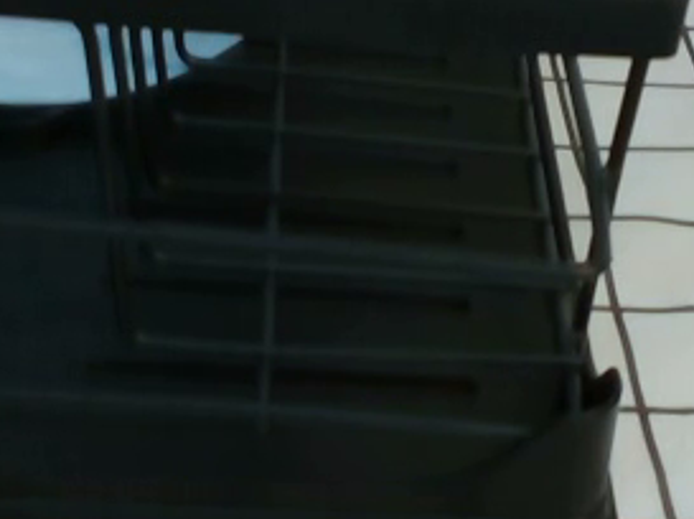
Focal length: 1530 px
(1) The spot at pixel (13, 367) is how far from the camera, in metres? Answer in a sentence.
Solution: The distance from the camera to the spot at pixel (13, 367) is 0.369 m.
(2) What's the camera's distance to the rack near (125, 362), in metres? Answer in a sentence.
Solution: Relative to the camera, the rack near (125, 362) sits at a depth of 0.373 m.
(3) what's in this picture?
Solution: a dim, blurry close-up of a dark wire rack with a dark slotted panel or tray under its bars, and a pale surface with thin dark lines off to the right.
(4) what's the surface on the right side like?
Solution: pale, with thin dark lines across it
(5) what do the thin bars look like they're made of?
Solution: they look like metal wire, maybe with a dark coating.
